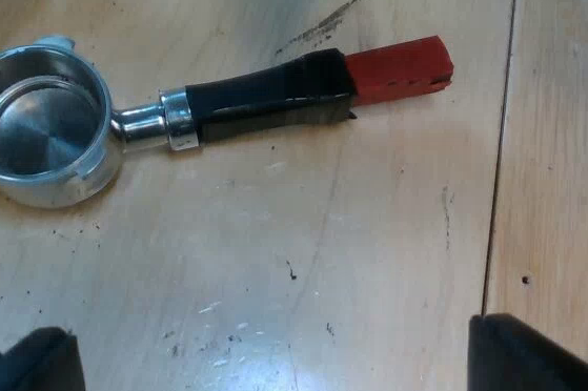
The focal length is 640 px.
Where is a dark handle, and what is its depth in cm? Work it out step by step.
Pixel: (308, 89)
Edge pixels: (193, 120), (351, 80)
Size in the image = √((351 − 193)² + (120 − 80)²) = 163 px
Actual size ≈ 7.0 cm
Depth = focal length × actual size ÷ size in the image = 640 × 7.0 ÷ 163 = 27.5 cm
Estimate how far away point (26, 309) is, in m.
0.254
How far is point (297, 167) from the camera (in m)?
0.288
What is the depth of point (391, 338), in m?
0.262
